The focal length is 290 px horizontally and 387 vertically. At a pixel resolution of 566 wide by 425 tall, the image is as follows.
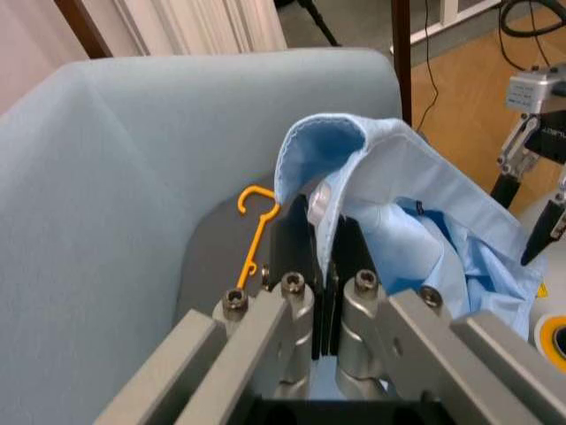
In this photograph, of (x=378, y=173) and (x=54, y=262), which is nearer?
(x=378, y=173)

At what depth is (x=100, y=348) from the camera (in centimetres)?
46.2

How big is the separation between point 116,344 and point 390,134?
52.2cm

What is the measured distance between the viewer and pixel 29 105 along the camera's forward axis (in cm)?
45.9

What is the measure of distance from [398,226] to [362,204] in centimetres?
2.7

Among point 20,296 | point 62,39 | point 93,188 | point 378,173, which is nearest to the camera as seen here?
point 378,173

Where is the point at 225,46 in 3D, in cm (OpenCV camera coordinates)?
(-20.5, -47.2, 108.2)

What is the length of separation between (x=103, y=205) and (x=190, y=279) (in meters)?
0.199

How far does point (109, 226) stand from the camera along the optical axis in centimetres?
53.4

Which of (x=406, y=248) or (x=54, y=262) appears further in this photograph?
(x=54, y=262)

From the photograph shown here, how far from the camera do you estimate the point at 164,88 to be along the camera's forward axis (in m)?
0.555

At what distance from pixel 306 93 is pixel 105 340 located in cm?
49.1

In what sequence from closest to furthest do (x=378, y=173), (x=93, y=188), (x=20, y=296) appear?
1. (x=378, y=173)
2. (x=20, y=296)
3. (x=93, y=188)

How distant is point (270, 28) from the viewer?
1101mm

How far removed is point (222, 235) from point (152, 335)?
20.5cm

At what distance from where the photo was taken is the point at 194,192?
27.24 inches

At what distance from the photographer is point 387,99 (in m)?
0.588

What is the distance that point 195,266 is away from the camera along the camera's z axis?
63.1cm

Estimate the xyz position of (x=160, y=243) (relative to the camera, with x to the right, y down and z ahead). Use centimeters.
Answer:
(-27.0, 5.0, 65.3)

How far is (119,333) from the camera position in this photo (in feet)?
1.640

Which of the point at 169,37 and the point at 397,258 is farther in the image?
the point at 169,37

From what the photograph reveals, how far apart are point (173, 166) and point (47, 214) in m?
0.262

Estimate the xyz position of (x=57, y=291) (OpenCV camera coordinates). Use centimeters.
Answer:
(-32.5, 8.5, 42.1)
